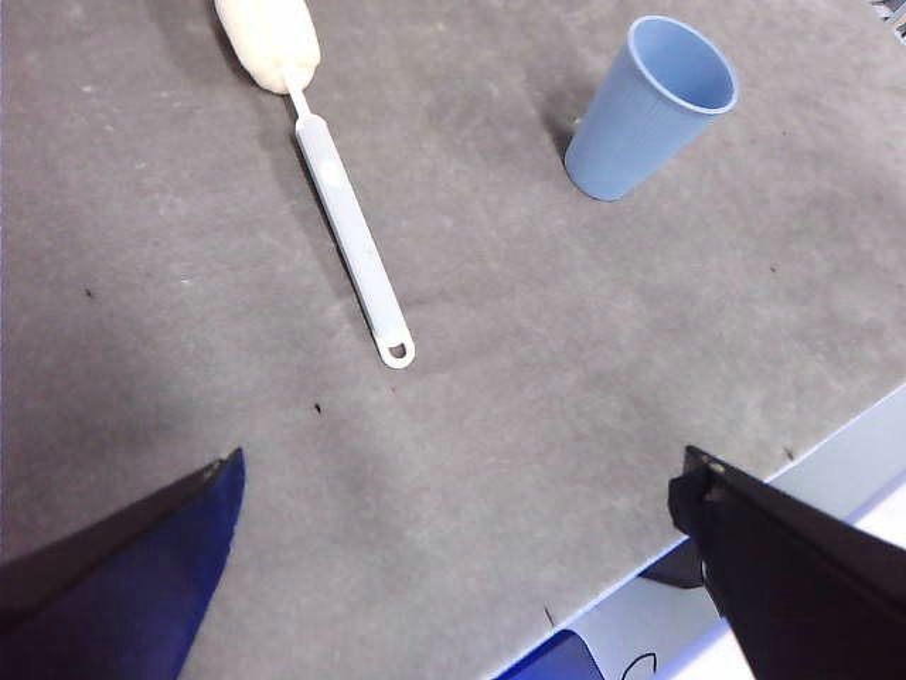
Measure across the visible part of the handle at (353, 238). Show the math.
True size: about 17.0 cm
Endpoints: (305, 112), (404, 368)
Size in the image = sqrt((404 - 305)^2 + (368 - 112)^2) = 274 px
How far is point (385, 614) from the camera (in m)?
0.30
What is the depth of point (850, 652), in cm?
8.5
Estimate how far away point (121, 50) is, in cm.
38.9
